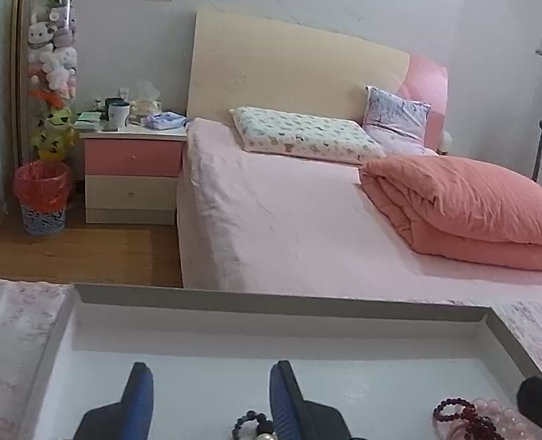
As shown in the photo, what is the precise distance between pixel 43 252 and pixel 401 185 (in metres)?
1.423

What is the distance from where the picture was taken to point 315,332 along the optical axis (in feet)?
0.906

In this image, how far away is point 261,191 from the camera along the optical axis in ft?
4.412

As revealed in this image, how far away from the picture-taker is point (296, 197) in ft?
4.495

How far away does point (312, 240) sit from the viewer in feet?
3.664

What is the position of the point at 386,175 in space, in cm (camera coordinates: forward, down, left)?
(141.5, -16.2, -40.8)

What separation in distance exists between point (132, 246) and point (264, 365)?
1576mm

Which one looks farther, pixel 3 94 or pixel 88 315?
pixel 3 94

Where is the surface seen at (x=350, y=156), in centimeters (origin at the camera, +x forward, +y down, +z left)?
(178.6, -28.4, -35.1)

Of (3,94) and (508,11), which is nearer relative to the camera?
(3,94)

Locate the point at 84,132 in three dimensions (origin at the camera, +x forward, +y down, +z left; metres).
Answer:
(1.626, -0.400, 0.787)

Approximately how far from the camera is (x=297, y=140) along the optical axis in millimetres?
1719

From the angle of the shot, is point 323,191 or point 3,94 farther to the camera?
point 3,94

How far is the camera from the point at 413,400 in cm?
24.4

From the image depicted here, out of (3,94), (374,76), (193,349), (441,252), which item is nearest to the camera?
(193,349)

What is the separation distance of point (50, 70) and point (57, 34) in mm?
174

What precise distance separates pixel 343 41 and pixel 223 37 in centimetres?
62.9

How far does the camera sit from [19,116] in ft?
5.875

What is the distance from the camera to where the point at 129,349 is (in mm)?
234

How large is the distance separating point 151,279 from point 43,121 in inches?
36.68

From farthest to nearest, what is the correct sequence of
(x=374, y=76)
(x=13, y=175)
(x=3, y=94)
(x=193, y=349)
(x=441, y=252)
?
(x=374, y=76), (x=13, y=175), (x=3, y=94), (x=441, y=252), (x=193, y=349)

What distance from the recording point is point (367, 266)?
3.457 ft

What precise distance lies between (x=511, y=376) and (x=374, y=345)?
12.0 centimetres
